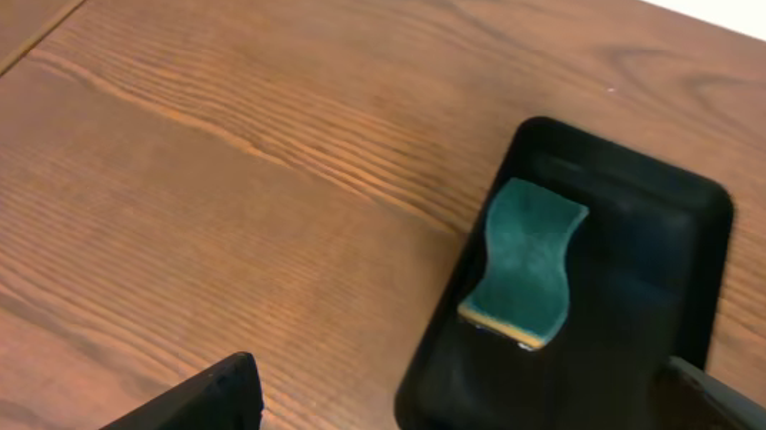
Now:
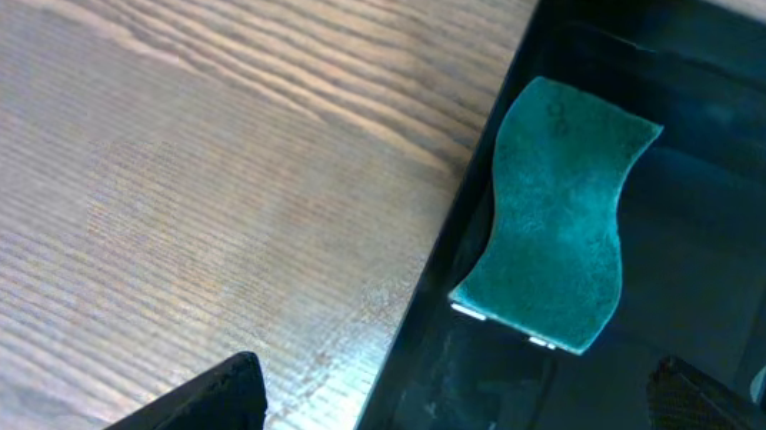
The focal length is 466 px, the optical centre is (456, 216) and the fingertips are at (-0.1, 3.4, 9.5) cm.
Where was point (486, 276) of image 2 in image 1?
[483, 293]
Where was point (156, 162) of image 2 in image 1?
[260, 223]
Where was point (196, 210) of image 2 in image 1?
[284, 255]
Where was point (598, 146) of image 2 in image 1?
[550, 218]
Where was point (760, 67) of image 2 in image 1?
[643, 179]
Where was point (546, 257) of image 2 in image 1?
[521, 282]
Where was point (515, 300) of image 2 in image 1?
[501, 307]
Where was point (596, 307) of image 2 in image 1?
[553, 312]
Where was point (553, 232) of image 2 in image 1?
[525, 267]
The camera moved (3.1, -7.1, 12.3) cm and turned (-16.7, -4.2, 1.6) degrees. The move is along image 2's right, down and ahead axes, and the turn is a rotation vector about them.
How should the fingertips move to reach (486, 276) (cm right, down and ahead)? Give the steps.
Same point in image 1: (483, 293)
Lens distortion: small
Corrected for the turn = (483, 293) rotated by (16.7, 4.2, -1.6) degrees = (518, 155)
Shift in y = 155 - 276 = -121 px
Pixels from centre = 155 - 216 = -61 px
Depth = (focal length · move down - pixels from centre · move ahead) / shift = (466 · (-7.1) - (-61) · 12.3) / (-121) = (-3308.6 - (-750.3)) / (-121) = -2558.3 / (-121) = 21.1 cm
Right of the camera = (x - centre x) · depth / focal length = (486 - 456) · 21.1 / 466 = 1.4 cm
Down from the camera = (y - centre y) · depth / focal length = (276 - 216) · 21.1 / 466 = 2.7 cm
From the fingertips = (right, down, depth) - fingertips = (1.4, 2.7, 21.1) - (-0.1, 3.4, 9.5) = (1.5, -0.7, 11.6) cm
Is that point where the fingertips would close? no
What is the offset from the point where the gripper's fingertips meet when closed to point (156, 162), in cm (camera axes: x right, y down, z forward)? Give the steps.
Same point in image 1: (260, 223)
Lens distortion: small
Corrected for the turn = (260, 223) rotated by (16.7, 4.2, -1.6) degrees = (291, 91)
Shift in x = 291 - 156 = 135 px
Pixels from centre = 291 - 456 = -165 px
Depth = (focal length · move right - pixels from centre · move ahead) / shift = (466 · 3.1 - (-165) · 12.3) / 135 = (1444.6 - (-2029.5)) / 135 = 3474.1 / 135 = 25.7 cm
Right of the camera ≈ -16.7 cm
Down from the camera ≈ -3.0 cm
From the fingertips = (right, down, depth) - fingertips = (-16.7, -3.0, 25.7) - (-0.1, 3.4, 9.5) = (-16.6, -6.4, 16.2) cm
Is that point where the fingertips would close? no
